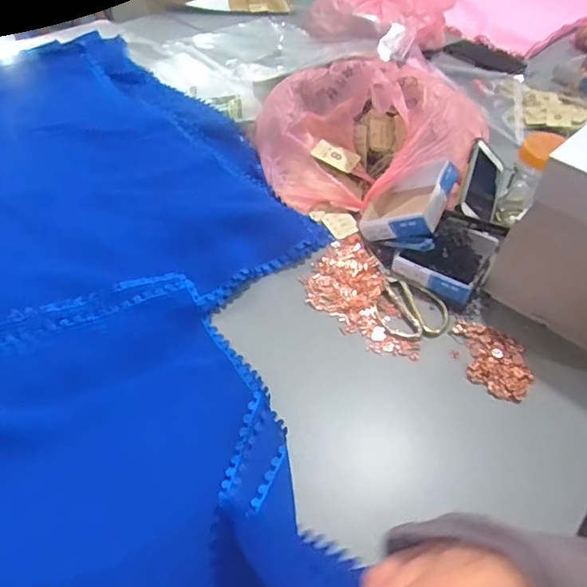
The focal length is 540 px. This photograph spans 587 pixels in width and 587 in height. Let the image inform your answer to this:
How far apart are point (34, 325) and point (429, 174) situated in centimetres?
48.6

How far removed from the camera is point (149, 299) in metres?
0.587

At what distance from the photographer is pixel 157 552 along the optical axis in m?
0.498

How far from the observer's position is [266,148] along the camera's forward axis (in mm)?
766

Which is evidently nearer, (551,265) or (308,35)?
(551,265)

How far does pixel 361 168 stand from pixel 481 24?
61.9 cm

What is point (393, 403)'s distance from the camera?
0.577 meters

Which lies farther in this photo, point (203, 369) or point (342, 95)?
point (342, 95)

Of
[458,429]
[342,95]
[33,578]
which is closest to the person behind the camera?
[33,578]

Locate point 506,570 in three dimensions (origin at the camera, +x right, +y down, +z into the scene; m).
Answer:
(0.074, 0.097, 0.190)

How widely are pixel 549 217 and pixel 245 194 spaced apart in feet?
1.215

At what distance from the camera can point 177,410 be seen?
542 millimetres

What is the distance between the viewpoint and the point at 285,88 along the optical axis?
0.783 meters

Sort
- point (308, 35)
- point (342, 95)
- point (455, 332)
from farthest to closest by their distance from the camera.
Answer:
point (308, 35) > point (342, 95) > point (455, 332)

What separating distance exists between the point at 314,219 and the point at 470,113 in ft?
0.860

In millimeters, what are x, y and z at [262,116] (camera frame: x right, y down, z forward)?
(-45, -256, 789)

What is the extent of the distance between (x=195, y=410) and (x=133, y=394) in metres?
0.065

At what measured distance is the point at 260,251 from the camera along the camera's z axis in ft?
2.167

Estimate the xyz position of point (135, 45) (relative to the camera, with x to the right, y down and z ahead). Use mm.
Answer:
(-298, -467, 1025)

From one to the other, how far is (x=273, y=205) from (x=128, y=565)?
441 millimetres

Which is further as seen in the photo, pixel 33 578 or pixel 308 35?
pixel 308 35

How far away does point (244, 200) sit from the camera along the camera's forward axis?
0.714m

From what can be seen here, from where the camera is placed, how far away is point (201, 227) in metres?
0.672
